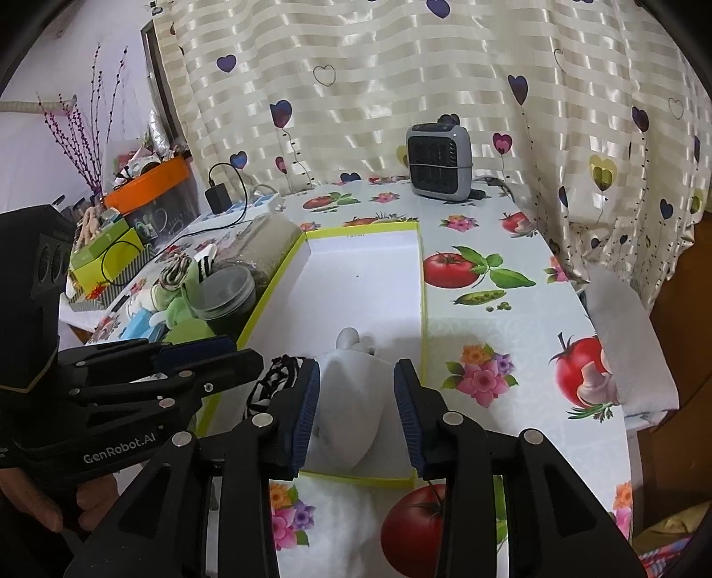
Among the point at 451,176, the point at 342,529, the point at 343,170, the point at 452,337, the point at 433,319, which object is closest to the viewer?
the point at 342,529

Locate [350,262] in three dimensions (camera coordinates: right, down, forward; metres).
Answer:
(-0.004, -0.043, 0.333)

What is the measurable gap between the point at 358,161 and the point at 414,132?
198mm

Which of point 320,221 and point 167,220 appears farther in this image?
point 167,220

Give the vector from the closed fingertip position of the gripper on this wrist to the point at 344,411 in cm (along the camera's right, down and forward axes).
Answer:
(-0.6, 2.3, 0.5)

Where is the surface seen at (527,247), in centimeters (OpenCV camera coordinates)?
(21.8, -6.4, 29.0)

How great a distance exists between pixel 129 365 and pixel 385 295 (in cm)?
23.3

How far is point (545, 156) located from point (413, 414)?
54.4 cm

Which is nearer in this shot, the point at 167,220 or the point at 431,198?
the point at 431,198

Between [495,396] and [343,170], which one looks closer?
[495,396]

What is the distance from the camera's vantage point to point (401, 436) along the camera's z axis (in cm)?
16.4

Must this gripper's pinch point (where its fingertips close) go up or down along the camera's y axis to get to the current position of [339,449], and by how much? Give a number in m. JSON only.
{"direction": "down", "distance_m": 0.040}

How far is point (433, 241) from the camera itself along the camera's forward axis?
0.344m

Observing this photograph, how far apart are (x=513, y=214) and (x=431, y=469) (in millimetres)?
411

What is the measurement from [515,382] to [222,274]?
0.291m

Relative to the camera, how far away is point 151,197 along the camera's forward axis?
538mm

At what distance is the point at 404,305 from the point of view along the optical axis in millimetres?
261

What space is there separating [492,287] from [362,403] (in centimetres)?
19.0

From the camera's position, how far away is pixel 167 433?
0.074m

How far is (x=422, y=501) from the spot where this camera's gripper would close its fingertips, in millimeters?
96

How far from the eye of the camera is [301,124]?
503 mm

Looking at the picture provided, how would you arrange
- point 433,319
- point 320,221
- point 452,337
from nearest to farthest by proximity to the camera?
point 452,337, point 433,319, point 320,221

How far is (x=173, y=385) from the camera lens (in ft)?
0.309

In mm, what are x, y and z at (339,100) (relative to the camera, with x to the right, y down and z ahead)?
(-30, -410, 460)

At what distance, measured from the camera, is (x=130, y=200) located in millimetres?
520

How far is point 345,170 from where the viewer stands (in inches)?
23.20

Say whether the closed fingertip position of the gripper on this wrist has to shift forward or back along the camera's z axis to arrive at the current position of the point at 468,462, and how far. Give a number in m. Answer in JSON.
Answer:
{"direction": "back", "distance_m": 0.071}
